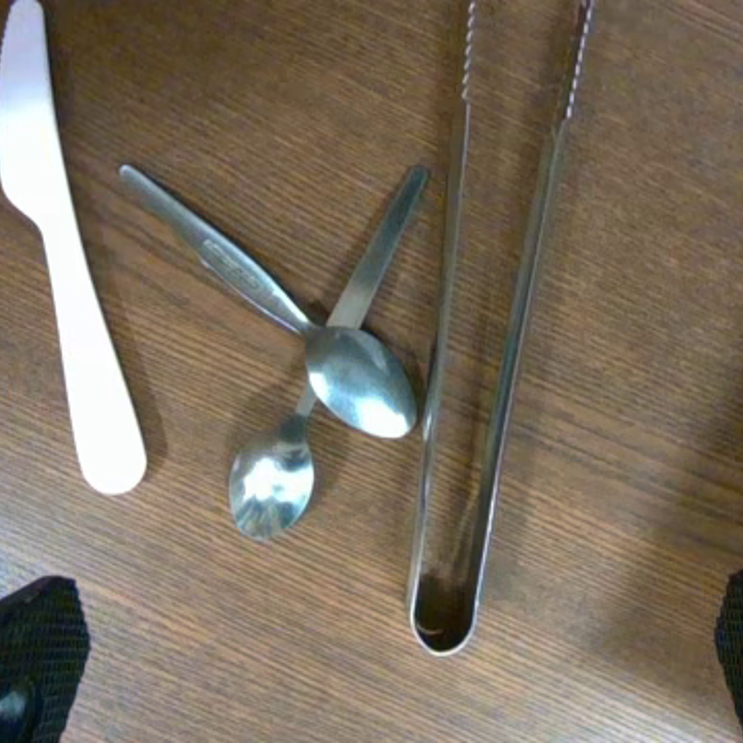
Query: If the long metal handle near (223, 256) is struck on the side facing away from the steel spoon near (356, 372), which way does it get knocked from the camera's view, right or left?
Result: Right
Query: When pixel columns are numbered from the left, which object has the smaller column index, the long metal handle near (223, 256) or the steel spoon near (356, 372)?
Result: The long metal handle
